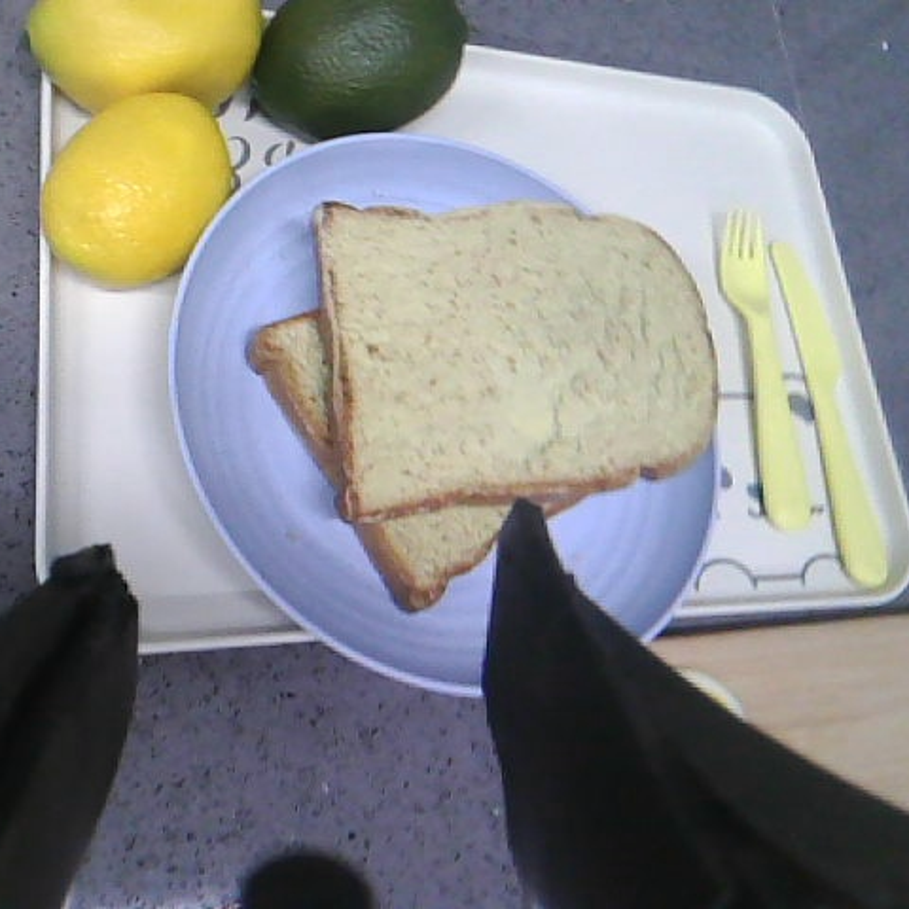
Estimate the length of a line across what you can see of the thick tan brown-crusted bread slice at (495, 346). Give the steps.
Actual size ≈ 14.1 cm
Endpoints: (331, 363), (704, 325)
Size in pixels = √((704 - 331)² + (363 - 325)²) = 375 px
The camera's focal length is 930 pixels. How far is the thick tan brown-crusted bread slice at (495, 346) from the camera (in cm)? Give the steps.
Depth = focal length × actual size / size in pixels = 930 × 14.1 / 375 = 35.0 cm
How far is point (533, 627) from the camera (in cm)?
10.9
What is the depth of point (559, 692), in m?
0.10
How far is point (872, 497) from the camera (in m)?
0.43
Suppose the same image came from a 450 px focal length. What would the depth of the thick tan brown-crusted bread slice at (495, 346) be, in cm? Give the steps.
Depth = focal length × actual size / size in pixels = 450 × 14.1 / 375 = 16.9 cm
